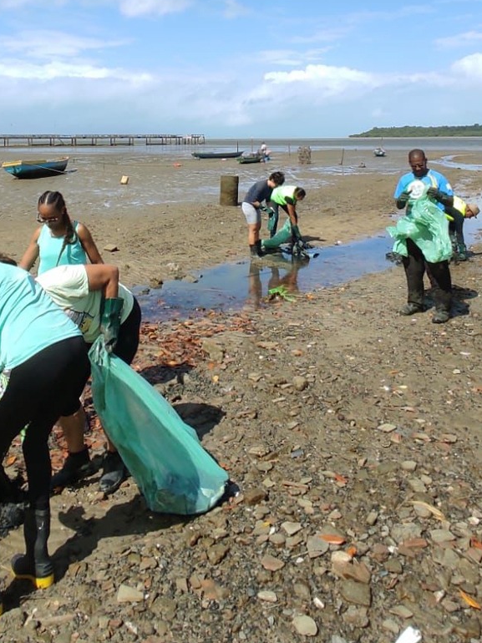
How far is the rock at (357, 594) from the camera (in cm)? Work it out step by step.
Opposite edges: (340, 592), (371, 592)
True span ≈ 15.6 cm
Span in pixels = 371 - 340 = 31 px
Focal length ≈ 600 px
Depth = focal length * true span / span in pixels = 600 * 15.6 / 31 = 301.9 cm
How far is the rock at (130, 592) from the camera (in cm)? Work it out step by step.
Opposite edges: (116, 594), (144, 594)
True span ≈ 14.5 cm
Span in pixels = 144 - 116 = 28 px
Depth = focal length * true span / span in pixels = 600 * 14.5 / 28 = 310.7 cm
